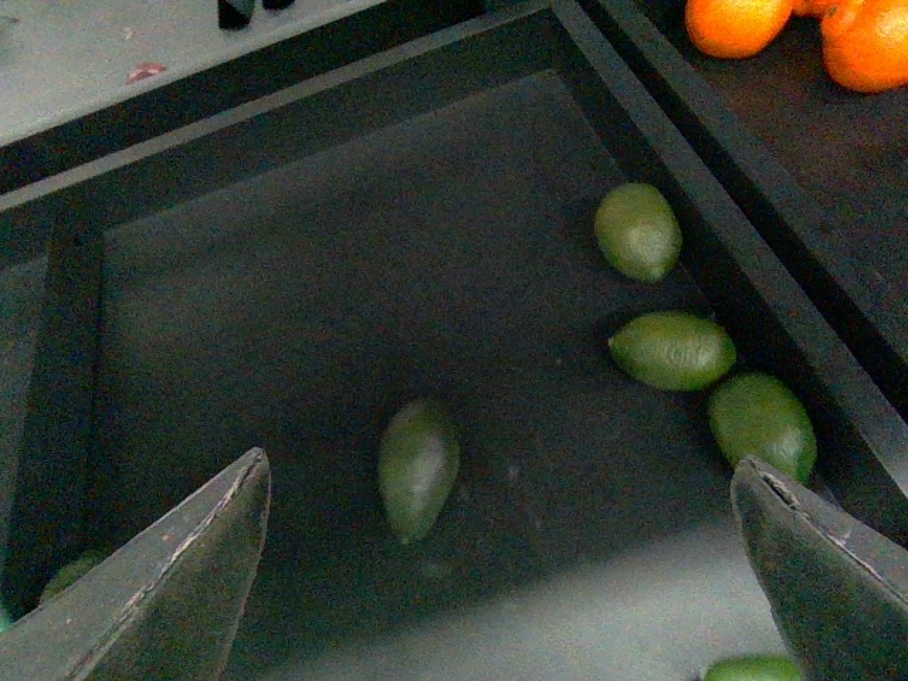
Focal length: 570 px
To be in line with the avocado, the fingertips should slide 13 centimeters right.
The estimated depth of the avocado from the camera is 43 centimeters.
